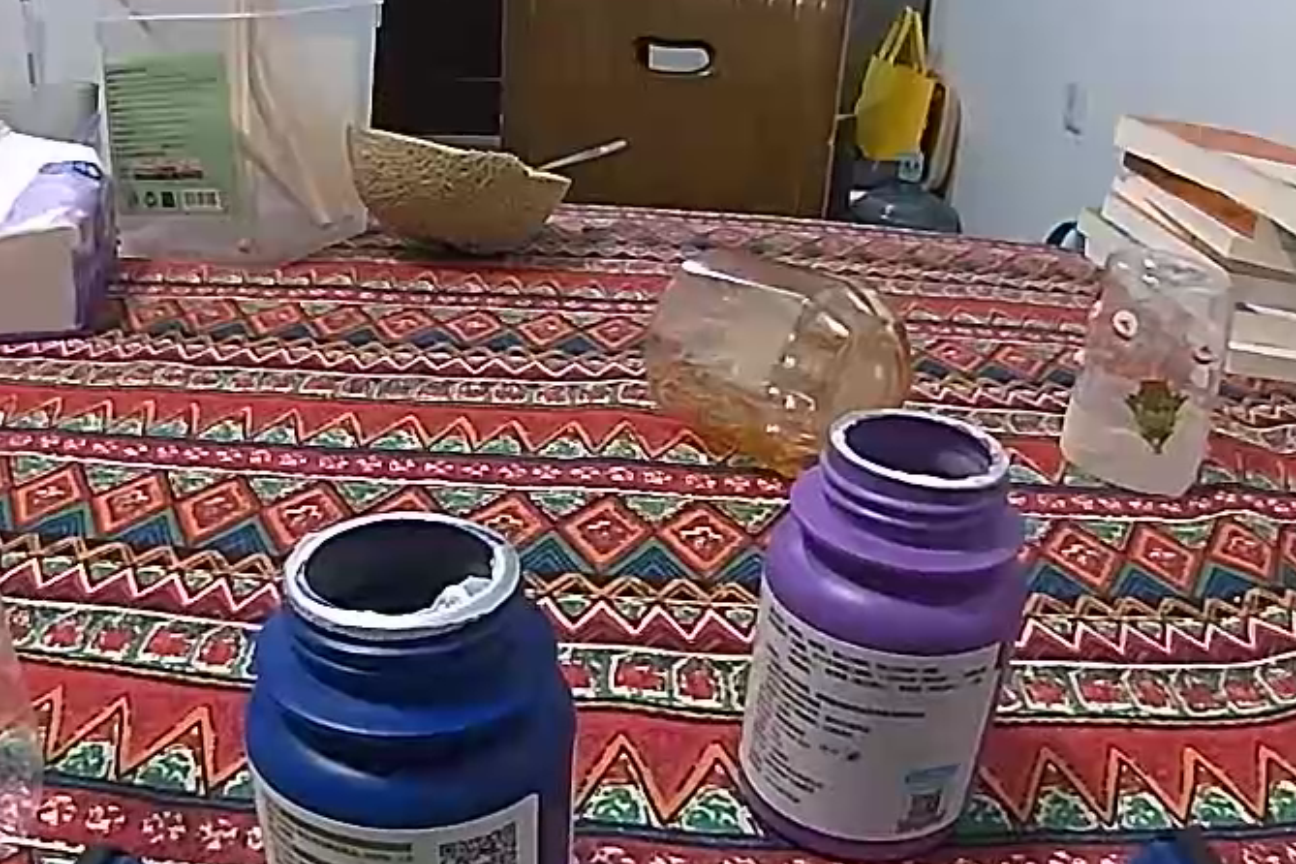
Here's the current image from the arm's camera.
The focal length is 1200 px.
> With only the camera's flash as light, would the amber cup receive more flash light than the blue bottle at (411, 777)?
No
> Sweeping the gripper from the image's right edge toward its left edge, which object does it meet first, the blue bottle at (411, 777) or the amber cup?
The amber cup
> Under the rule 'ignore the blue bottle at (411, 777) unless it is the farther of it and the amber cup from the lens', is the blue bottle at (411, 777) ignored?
Yes
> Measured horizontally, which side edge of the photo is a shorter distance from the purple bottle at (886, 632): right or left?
Right
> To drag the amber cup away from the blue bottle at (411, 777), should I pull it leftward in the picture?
No
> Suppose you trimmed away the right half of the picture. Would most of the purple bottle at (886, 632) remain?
No
